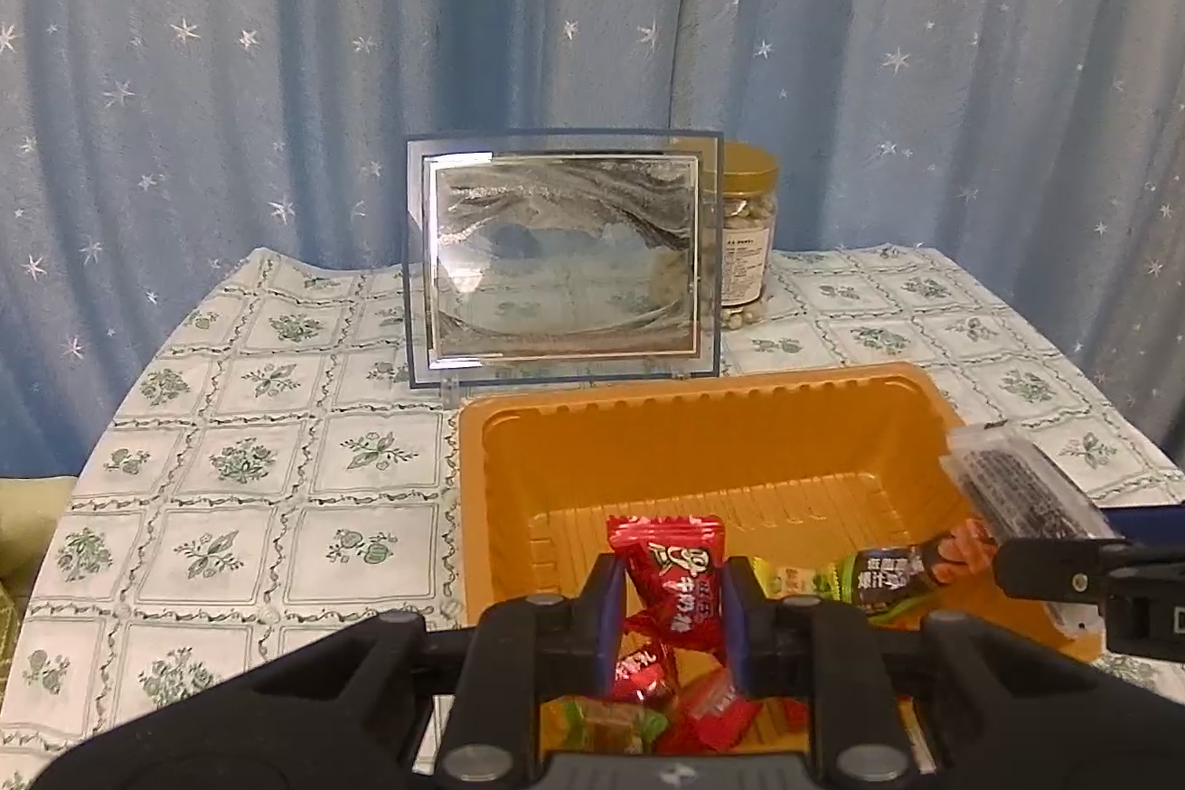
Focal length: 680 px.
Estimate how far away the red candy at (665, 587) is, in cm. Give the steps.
Actual size ≈ 3.0 cm
Edge pixels: (665, 518), (665, 643)
Size in pixels = 643 - 518 = 125 px
Depth = focal length · actual size / size in pixels = 680 · 3.0 / 125 = 16.3 cm
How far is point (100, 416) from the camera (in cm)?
61.4
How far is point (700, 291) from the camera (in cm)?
46.5
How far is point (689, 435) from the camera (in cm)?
37.2
